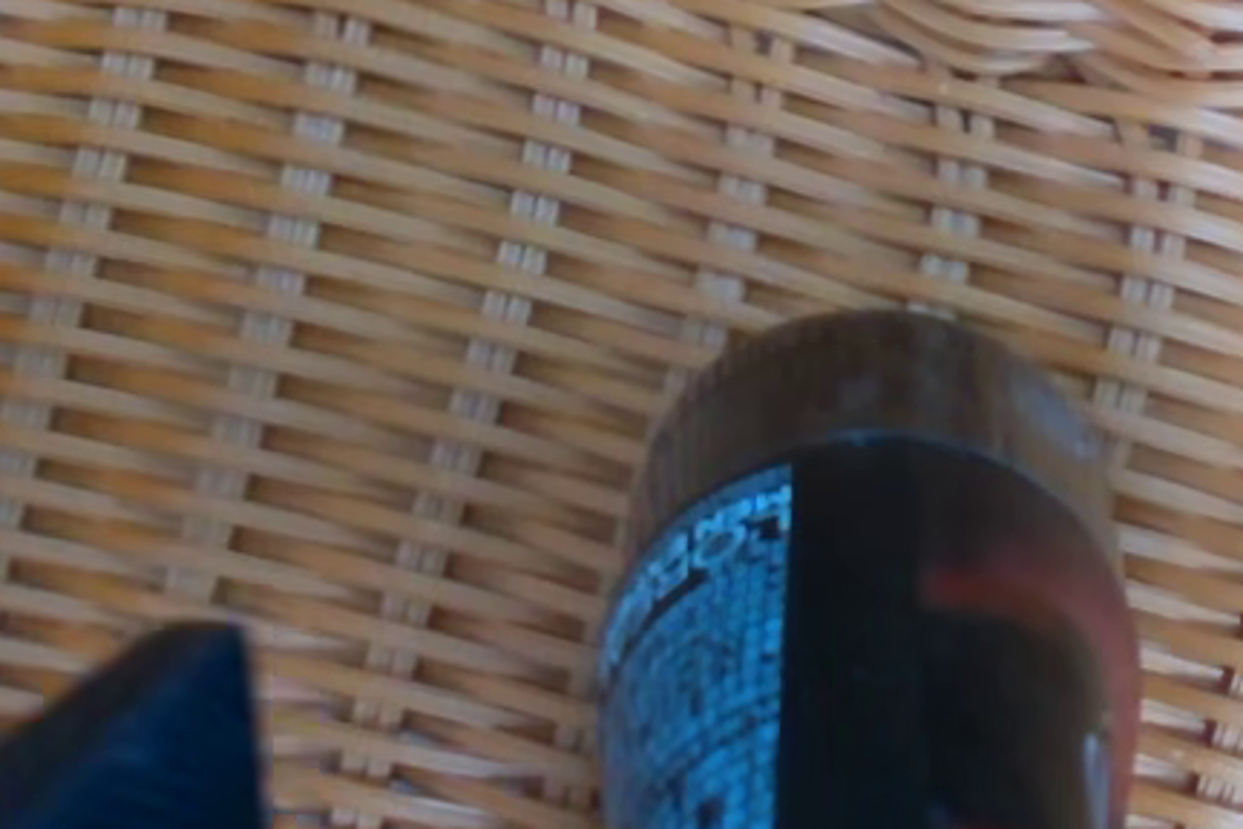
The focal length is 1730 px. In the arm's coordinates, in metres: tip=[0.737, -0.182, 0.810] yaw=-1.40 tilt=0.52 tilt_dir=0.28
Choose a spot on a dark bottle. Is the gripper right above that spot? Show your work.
Dark bottle: pixel (933, 588)
Spot straight below the gripper: (935, 764)
Offset right in the picture: about 0.000 m
Offset up in the picture: about 0.011 m
Picture right, in the arm's axes = (cos(yaw), sin(yaw)) = (cos(-1.40), sin(-1.40)) = (0.170, -0.985)
Picture up, in the arm's axes = (-sin(yaw), cos(yaw)) = (0.985, 0.170)
Move = offset right * picture right + offset up * picture up = 0.000 * (0.170, -0.985) + 0.011 * (0.985, 0.170) = (0.011, 0.002) m
Target = tip + move = (0.737, -0.182) + (0.011, 0.002) = (0.748, -0.180) m
Length of the move = sqrt(0.011^2 + 0.002^2) = 0.011 m
Lined up (within 0.02 m)? 0.011 < 0.02, so yes
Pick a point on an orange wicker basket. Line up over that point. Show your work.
Orange wicker basket: pixel (490, 12)
Spot straight below the gripper: (935, 764)
Offset right in the picture: about -0.051 m
Offset up in the picture: about 0.075 m
Picture right, in the arm's axes = (cos(yaw), sin(yaw)) = (cos(-1.40), sin(-1.40)) = (0.170, -0.985)
Picture up, in the arm's axes = (-sin(yaw), cos(yaw)) = (0.985, 0.170)
Move = offset right * picture right + offset up * picture up = -0.051 * (0.170, -0.985) + 0.075 * (0.985, 0.170) = (0.065, 0.063) m
Target = tip + move = (0.737, -0.182) + (0.065, 0.063) = (0.802, -0.119) m
Length of the move = sqrt(0.065^2 + 0.063^2) = 0.091 m
Already lined up (within 0.02 m)? 0.091 >= 0.02, so no
